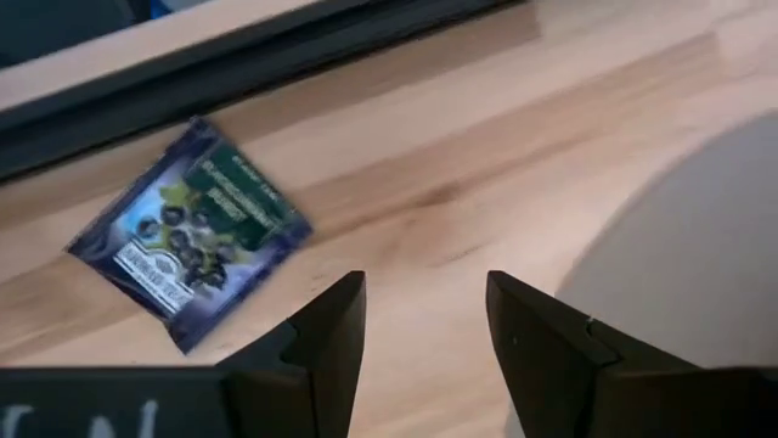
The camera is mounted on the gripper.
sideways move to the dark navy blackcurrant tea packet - left 4 in
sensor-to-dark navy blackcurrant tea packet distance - 6 in
